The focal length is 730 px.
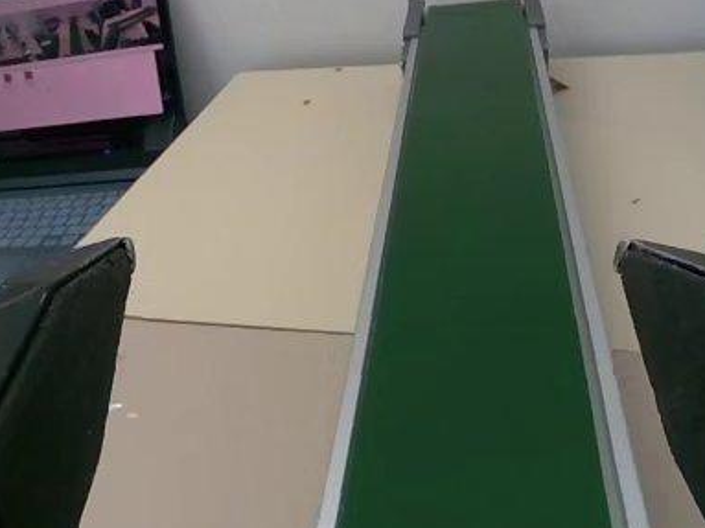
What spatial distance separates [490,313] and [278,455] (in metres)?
0.119

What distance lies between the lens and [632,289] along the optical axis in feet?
0.330

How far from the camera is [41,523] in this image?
0.071 meters

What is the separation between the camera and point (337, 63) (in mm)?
736

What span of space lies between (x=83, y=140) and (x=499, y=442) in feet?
2.191

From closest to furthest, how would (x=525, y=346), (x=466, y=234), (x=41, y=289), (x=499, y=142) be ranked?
1. (x=41, y=289)
2. (x=525, y=346)
3. (x=466, y=234)
4. (x=499, y=142)

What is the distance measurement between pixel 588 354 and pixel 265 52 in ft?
1.889

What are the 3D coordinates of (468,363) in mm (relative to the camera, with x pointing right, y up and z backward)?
(42, -36, -269)

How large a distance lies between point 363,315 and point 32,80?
64.2cm

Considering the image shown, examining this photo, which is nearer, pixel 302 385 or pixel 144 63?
pixel 302 385

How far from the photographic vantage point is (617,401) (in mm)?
247

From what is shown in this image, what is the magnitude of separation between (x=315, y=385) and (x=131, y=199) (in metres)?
0.270

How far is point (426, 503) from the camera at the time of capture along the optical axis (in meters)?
0.222

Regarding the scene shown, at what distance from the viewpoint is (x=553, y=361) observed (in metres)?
0.264

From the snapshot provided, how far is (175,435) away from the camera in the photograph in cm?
35.0

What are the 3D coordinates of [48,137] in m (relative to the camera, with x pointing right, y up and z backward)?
(-0.341, 0.143, -0.788)

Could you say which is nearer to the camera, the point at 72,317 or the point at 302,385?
the point at 72,317

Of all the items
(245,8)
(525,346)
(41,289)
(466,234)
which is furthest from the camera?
(245,8)

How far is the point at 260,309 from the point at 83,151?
18.00 inches

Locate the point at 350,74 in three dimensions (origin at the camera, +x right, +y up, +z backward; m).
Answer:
(-0.003, 0.186, -0.702)

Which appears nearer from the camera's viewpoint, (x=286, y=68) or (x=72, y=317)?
(x=72, y=317)

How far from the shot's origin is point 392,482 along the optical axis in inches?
9.05

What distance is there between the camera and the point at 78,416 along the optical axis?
0.081 meters
